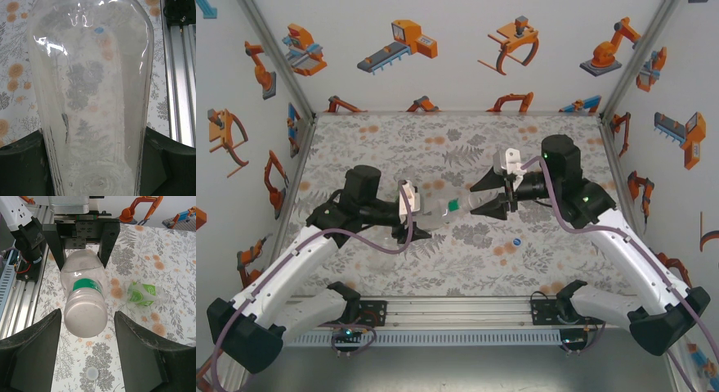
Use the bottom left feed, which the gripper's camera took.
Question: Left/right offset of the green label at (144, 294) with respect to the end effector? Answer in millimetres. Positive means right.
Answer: +164

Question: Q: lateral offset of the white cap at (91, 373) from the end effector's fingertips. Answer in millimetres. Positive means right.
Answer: +7

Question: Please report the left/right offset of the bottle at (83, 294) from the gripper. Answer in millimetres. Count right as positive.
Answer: -4

